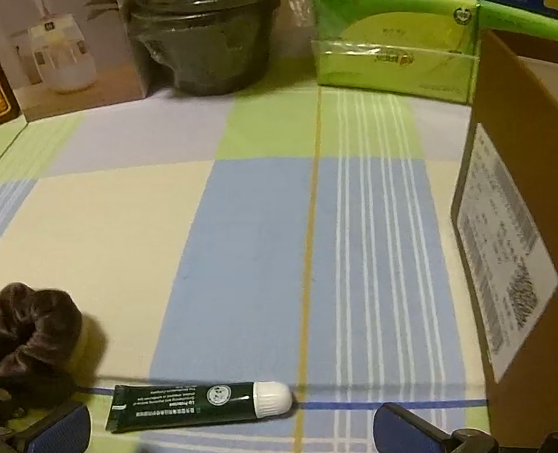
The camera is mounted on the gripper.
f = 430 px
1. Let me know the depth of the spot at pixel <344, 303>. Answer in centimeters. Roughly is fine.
It's roughly 21 cm from the lens.
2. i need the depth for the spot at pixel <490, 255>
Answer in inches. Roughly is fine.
The depth is 7 in.
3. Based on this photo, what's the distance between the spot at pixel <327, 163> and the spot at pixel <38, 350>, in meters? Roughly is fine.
Roughly 0.21 m.
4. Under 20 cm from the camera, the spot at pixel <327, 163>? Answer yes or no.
No.
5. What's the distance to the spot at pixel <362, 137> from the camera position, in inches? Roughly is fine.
Approximately 12 in.
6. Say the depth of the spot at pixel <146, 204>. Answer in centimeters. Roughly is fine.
Approximately 27 cm.
